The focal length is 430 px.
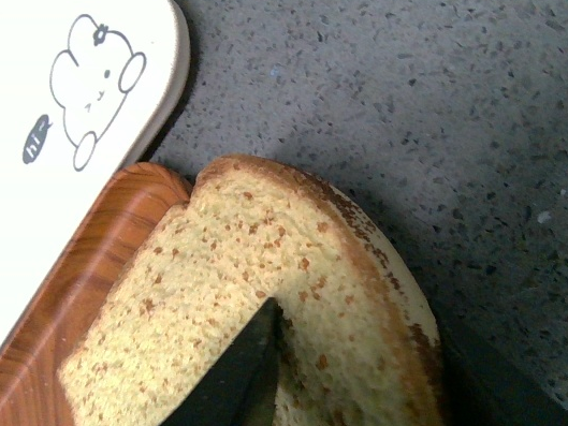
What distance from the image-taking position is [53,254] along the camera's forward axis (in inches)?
8.61

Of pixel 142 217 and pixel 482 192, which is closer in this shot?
pixel 482 192

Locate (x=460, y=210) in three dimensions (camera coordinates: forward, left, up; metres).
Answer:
(0.110, -0.046, 0.001)

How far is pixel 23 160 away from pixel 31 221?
39 mm

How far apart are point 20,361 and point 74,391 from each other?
0.085m

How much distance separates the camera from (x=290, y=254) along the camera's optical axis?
0.094 metres

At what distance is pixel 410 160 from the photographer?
11.9cm

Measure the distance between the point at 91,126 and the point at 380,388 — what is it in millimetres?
186

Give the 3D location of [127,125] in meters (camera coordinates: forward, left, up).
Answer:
(0.192, 0.069, 0.039)

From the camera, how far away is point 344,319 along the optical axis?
0.273ft

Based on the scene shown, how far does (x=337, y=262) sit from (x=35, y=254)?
0.657 feet

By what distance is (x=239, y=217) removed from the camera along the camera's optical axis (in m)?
0.106

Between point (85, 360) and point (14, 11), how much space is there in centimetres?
23.4

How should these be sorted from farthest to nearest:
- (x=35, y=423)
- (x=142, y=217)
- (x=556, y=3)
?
1. (x=35, y=423)
2. (x=142, y=217)
3. (x=556, y=3)

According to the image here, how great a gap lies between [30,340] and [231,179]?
16.4 centimetres

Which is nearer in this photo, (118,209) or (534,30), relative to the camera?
(534,30)

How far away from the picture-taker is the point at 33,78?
0.814 ft

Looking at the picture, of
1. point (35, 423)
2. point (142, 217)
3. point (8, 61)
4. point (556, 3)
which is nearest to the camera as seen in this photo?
point (556, 3)

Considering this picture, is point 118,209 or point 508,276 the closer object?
point 508,276

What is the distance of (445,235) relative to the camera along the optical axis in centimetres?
11.2

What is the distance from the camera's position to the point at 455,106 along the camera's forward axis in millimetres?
113

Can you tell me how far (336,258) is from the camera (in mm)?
86

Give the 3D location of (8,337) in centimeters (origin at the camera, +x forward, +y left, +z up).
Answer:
(21.1, 13.2, -6.0)
